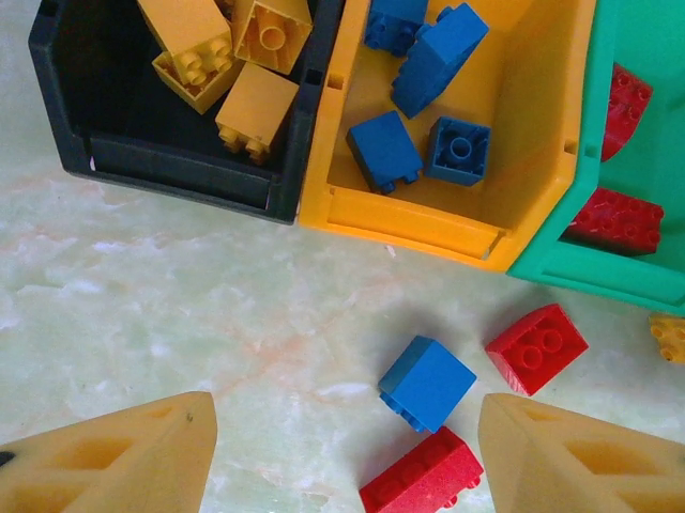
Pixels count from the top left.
In the picture, would the red lego at (543, 342) be moved right or left to get to the blue lego at (426, 382)?
Options: left | right
Answer: left
Relative to the photo, should the orange-yellow bin at (519, 84) be pushed down or up so it arrives at the red lego at (543, 342)?
Options: up | down
Answer: down
If the gripper heads right from where it is now, is it moving toward the orange-yellow bin at (519, 84)?
Options: Yes | No
Answer: Yes
Advancing 9.5 centimeters: do the gripper fingertips pass the red lego at (543, 342)?
Options: Yes | No
Answer: No
relative to the orange-yellow bin at (519, 84), is the blue lego at (426, 382) down or up in the photo
Options: up | down
Answer: down
